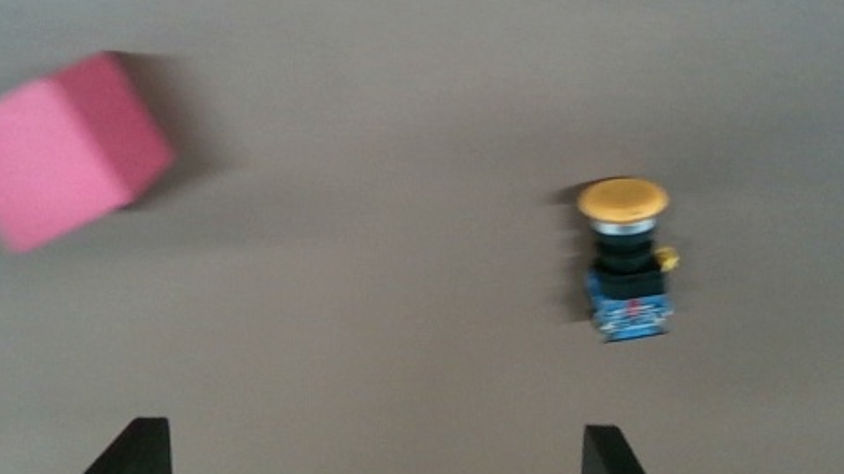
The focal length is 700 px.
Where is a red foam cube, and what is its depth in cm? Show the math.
Pixel: (64, 149)
Endpoints: (19, 86), (89, 221)
Span in the image = √((89 − 19)² + (221 − 86)²) = 152 px
Real span ≈ 6.0 cm
Depth = focal length × real span / span in the image = 700 × 6.0 / 152 = 27.6 cm
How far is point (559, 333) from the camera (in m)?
0.386
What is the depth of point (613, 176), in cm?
35.3
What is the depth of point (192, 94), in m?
0.335
